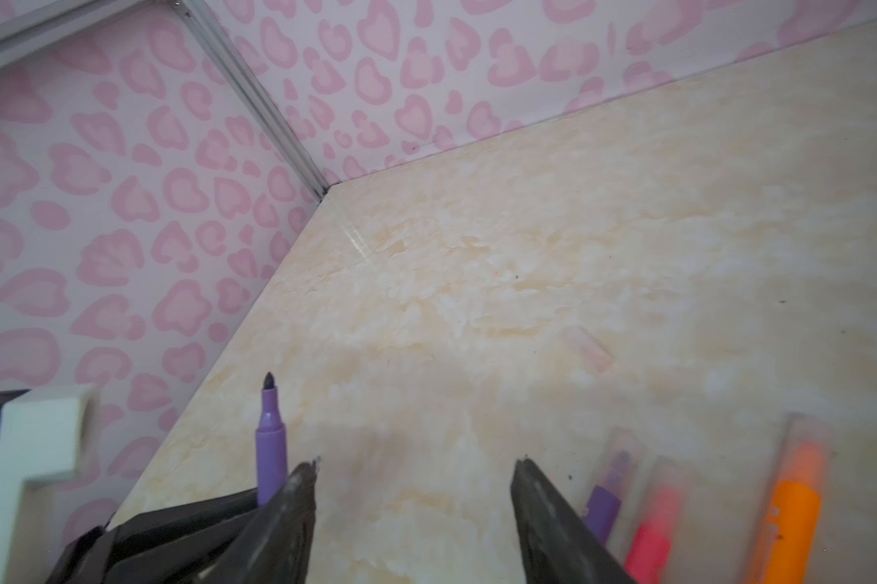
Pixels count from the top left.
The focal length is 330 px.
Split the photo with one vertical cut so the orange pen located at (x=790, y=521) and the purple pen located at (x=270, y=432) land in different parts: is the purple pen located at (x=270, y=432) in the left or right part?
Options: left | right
left

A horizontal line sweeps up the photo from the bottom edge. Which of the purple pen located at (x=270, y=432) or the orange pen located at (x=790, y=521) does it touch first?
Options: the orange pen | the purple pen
the orange pen

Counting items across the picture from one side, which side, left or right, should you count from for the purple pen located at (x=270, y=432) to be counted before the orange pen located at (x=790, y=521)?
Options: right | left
left

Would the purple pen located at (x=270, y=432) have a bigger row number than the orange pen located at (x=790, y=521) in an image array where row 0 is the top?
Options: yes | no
no

